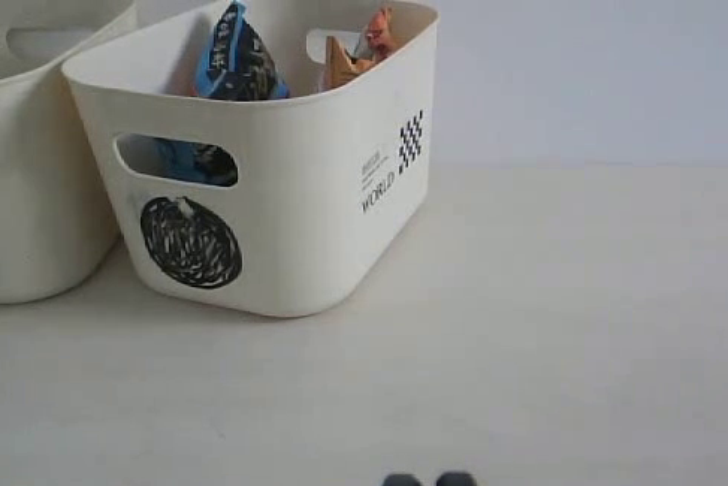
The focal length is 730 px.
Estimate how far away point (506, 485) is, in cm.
35.5
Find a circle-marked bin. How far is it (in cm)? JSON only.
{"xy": [283, 243], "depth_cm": 42.8}
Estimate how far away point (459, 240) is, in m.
0.553
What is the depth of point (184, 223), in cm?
43.5
